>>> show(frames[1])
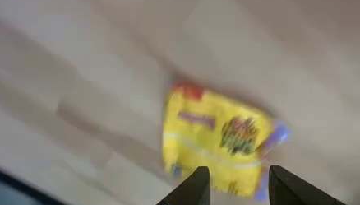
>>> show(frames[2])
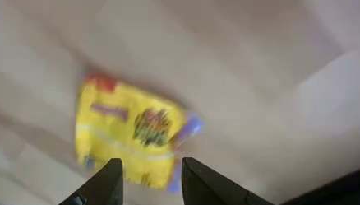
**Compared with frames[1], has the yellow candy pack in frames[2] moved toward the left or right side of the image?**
left

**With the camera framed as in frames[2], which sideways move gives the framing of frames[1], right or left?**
left

